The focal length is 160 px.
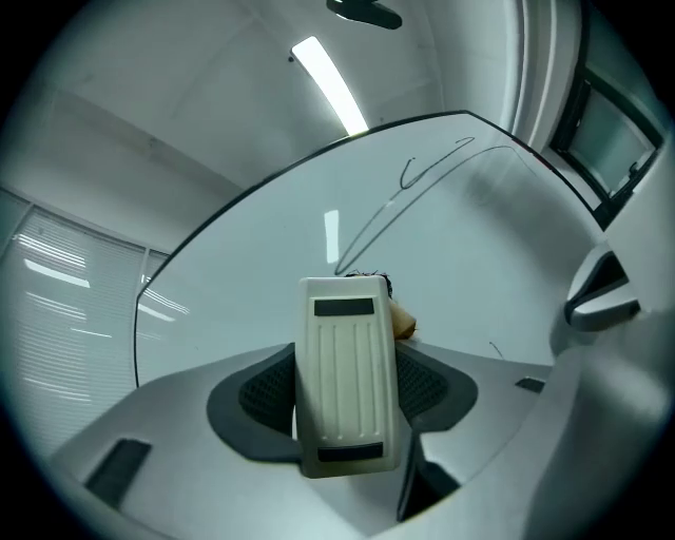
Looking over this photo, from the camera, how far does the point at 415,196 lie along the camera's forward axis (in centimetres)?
19.6

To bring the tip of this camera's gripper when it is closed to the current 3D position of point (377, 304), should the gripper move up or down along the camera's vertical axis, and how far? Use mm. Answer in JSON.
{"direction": "up", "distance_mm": 36}

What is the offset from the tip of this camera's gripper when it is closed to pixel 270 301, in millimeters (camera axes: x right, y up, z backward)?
(-94, 15, -75)

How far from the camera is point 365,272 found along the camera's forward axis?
0.172 metres

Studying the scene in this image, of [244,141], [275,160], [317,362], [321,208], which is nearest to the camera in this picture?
[317,362]

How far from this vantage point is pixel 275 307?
18.0 centimetres

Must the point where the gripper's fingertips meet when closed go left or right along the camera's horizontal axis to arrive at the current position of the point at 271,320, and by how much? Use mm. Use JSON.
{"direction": "left", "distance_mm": 90}

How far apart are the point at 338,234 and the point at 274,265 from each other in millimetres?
93

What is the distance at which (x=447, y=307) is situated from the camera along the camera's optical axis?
0.457 feet

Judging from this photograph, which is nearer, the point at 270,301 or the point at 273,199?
the point at 270,301

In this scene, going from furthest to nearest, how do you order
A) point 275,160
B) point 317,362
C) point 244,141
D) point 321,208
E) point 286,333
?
point 275,160 → point 244,141 → point 321,208 → point 286,333 → point 317,362

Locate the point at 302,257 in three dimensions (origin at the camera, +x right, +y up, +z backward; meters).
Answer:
(-0.048, 0.015, -0.197)

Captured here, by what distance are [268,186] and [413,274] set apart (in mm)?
302

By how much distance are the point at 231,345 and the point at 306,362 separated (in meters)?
0.175

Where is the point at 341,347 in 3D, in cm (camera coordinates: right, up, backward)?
(0.0, -3.7, -7.1)

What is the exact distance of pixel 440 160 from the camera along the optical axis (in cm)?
21.5

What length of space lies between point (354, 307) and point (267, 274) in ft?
0.526

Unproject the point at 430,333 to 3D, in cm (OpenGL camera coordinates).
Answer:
(8.6, -6.2, -13.5)

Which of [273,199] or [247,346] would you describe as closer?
[247,346]

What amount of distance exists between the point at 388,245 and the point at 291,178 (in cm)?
22.6

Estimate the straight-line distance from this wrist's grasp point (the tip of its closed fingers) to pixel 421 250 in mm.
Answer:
125

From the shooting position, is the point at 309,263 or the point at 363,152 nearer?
the point at 309,263

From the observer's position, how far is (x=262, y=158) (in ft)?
4.506

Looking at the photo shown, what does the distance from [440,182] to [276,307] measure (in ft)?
0.932

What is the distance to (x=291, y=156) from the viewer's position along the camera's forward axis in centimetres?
149.7

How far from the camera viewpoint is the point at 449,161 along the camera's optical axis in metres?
0.210

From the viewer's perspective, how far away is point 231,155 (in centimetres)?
119.0
